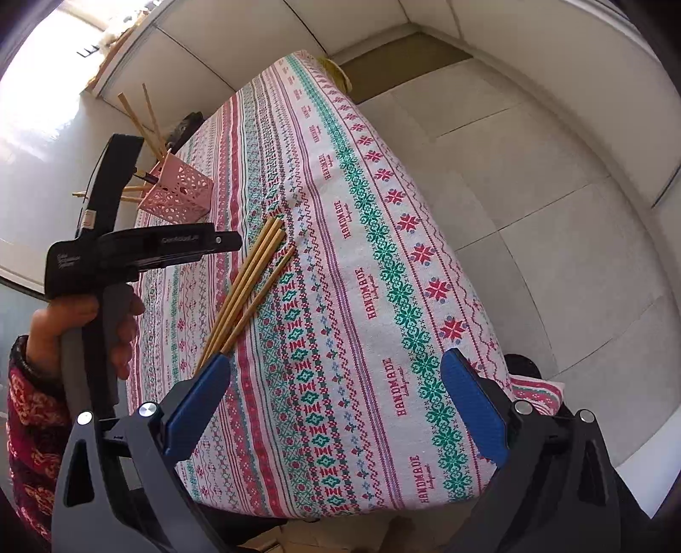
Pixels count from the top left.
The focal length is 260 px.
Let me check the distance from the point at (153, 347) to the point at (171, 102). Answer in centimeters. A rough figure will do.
104 centimeters
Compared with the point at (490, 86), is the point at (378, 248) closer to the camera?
yes
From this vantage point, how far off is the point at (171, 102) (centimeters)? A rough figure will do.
75 centimeters
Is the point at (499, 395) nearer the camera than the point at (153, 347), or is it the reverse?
the point at (499, 395)
